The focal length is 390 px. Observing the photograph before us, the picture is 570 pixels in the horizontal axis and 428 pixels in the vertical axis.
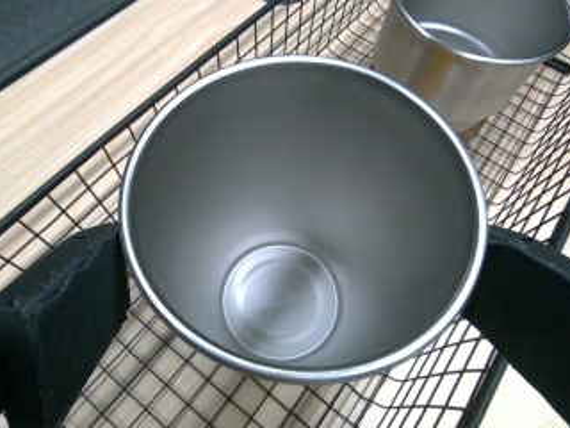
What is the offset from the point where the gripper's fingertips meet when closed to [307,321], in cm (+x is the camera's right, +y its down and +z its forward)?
(0.5, 2.8, 1.6)

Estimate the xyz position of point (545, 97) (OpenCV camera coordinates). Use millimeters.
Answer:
(175, -78, 269)

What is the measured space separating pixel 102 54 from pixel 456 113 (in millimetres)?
227

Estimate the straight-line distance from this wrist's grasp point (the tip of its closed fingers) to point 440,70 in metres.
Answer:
0.106

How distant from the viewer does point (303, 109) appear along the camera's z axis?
0.326 feet

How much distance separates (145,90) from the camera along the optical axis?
247 mm

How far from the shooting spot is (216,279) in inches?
4.98

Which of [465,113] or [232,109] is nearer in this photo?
[232,109]

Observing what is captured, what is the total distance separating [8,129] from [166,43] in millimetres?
117

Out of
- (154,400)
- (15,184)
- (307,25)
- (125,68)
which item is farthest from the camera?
(307,25)

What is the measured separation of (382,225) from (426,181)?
0.76 inches

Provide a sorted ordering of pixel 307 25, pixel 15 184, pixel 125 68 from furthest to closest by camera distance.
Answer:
pixel 307 25
pixel 125 68
pixel 15 184

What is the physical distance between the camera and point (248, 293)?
0.134m

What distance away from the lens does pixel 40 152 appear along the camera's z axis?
22.2 centimetres

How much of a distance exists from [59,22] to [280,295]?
4.605 feet

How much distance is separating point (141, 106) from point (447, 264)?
12.2 centimetres

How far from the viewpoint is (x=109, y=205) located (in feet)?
0.687

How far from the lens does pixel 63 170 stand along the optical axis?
0.431 feet

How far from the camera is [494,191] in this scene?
232 mm

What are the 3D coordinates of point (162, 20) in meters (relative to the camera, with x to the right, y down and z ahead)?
(-0.089, -0.141, 0.275)

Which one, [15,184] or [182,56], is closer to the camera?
[15,184]

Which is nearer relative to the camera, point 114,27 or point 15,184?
point 15,184

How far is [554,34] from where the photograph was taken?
0.173 meters

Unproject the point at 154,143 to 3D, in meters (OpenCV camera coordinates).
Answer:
(-0.028, -0.015, 0.082)

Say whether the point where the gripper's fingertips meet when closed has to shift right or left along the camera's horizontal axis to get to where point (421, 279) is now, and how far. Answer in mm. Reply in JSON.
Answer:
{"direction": "right", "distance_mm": 30}

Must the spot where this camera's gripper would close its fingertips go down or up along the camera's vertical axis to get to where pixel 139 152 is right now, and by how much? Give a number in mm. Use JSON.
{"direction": "up", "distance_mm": 20}

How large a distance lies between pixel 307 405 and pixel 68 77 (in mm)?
246
